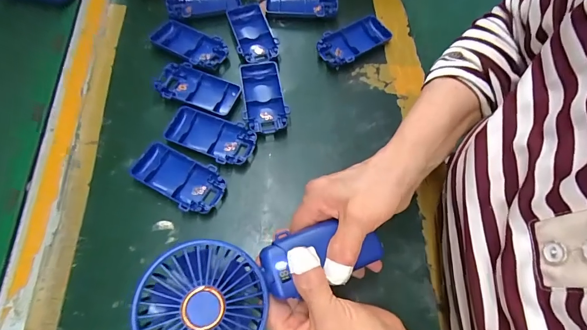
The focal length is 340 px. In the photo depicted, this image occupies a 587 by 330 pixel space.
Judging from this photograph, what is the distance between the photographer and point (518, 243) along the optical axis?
0.657 ft

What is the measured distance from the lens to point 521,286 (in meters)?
0.193

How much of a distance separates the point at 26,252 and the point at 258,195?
0.218 m

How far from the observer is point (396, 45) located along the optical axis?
44.4cm

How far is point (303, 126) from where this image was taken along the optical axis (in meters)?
0.392

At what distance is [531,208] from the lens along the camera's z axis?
7.64 inches

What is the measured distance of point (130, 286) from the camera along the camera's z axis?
312 millimetres

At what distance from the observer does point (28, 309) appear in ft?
0.979

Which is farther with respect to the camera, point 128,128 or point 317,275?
point 128,128

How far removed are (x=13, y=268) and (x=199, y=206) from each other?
17.3cm

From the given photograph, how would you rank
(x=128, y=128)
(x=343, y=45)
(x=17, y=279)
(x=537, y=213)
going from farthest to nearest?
(x=343, y=45), (x=128, y=128), (x=17, y=279), (x=537, y=213)

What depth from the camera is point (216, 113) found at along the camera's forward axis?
37.6 centimetres

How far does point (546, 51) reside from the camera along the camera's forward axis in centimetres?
22.2

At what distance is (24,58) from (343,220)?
1.586ft

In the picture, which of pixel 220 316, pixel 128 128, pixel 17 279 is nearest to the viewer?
pixel 220 316

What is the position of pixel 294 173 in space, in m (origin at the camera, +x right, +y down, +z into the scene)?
(0.001, 0.009, 0.365)

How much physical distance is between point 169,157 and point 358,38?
10.59 inches

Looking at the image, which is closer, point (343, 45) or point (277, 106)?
point (277, 106)

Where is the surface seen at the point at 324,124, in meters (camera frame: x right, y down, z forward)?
(0.036, -0.046, 0.395)

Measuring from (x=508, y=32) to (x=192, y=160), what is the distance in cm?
31.9

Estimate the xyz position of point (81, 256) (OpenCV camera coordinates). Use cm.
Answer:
(-19.7, 8.5, 31.8)

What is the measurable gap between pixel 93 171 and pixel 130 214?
6.6 centimetres

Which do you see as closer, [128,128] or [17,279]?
[17,279]
